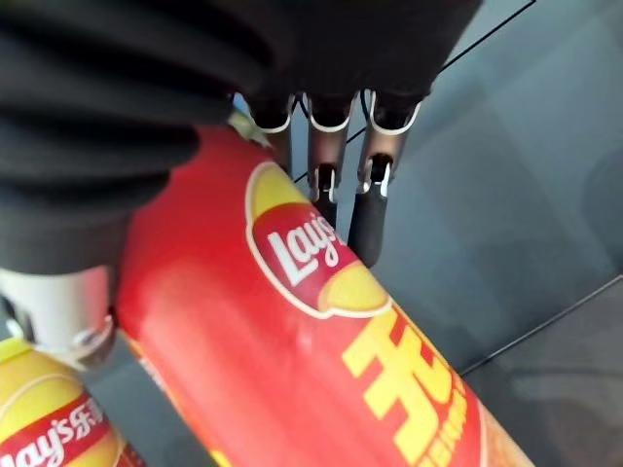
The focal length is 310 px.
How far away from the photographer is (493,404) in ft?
0.85

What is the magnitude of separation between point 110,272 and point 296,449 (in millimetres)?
55

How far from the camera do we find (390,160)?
12.2 cm

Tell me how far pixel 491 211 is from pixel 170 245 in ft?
0.94

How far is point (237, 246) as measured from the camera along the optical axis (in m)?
0.07

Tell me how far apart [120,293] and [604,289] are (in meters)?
0.37

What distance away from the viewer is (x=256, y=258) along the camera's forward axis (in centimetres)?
7.6

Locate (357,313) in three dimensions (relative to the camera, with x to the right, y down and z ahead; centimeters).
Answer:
(1.6, 1.7, 8.0)

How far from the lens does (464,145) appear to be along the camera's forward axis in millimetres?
269

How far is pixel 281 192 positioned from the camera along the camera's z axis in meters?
0.09

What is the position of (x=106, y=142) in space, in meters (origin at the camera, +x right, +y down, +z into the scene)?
(-0.028, -0.016, 0.046)

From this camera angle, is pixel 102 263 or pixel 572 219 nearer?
pixel 102 263

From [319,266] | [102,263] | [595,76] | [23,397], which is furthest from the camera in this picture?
[595,76]

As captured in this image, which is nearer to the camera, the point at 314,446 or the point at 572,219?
the point at 314,446

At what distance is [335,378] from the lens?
7.2 centimetres

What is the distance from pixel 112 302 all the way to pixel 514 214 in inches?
12.25

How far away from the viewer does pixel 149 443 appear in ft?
1.09

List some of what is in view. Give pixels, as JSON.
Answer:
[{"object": "red can", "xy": [322, 340]}]
